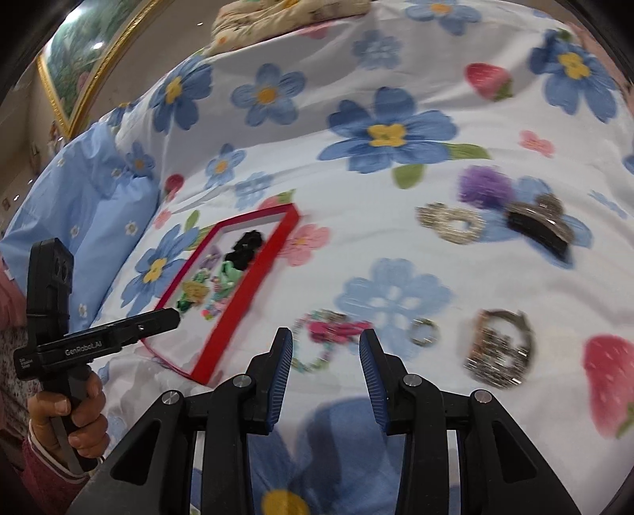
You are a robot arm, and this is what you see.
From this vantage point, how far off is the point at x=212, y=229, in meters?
about 0.467 m

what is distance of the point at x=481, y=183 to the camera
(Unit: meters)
about 0.245 m

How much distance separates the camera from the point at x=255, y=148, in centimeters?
about 54.5 cm

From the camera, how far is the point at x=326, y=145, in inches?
about 18.9 in

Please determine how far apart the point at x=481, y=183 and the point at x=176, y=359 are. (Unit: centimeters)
about 47.2 cm

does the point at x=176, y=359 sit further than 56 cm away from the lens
no

